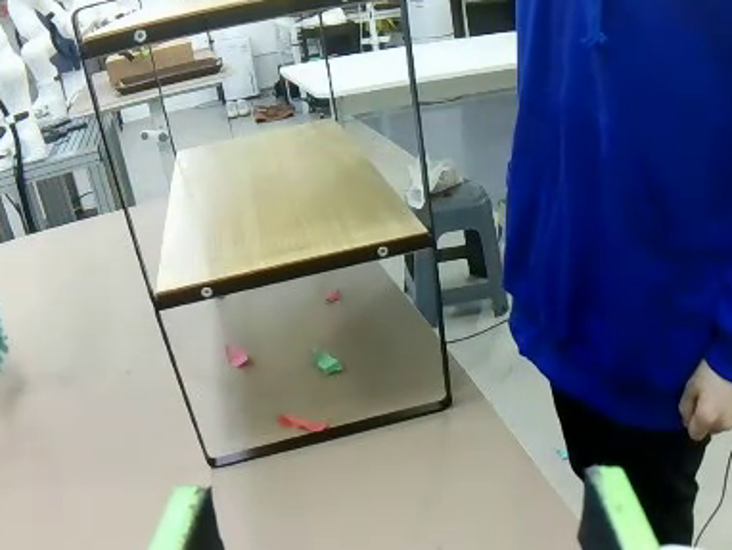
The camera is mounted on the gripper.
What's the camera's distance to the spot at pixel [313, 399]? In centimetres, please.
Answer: The spot at pixel [313, 399] has a depth from the camera of 60.5 cm.
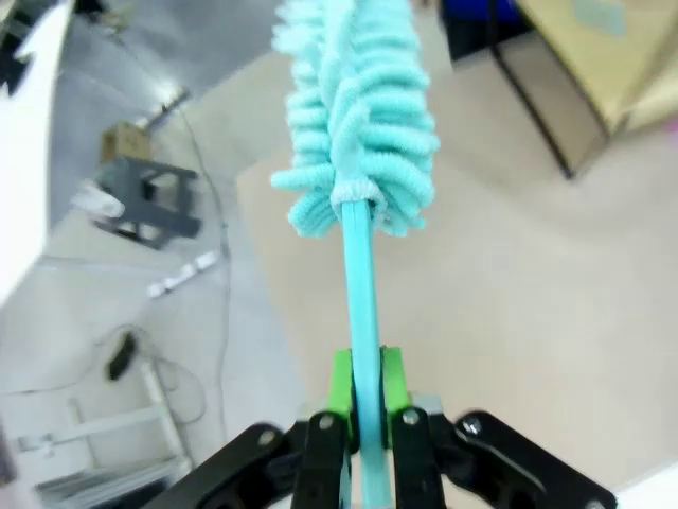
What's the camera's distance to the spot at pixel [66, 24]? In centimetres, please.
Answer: The spot at pixel [66, 24] has a depth from the camera of 96.5 cm.
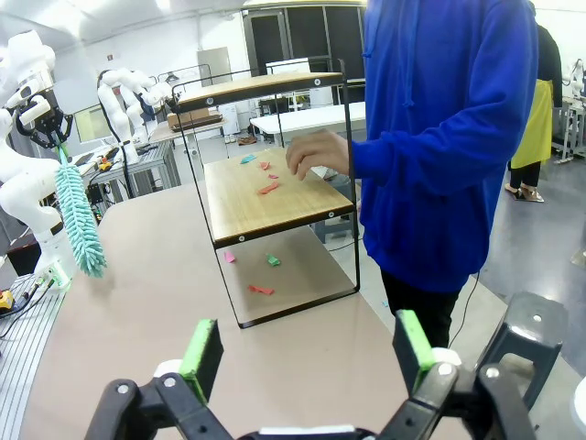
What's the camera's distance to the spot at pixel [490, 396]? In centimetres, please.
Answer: The spot at pixel [490, 396] has a depth from the camera of 7.9 cm.
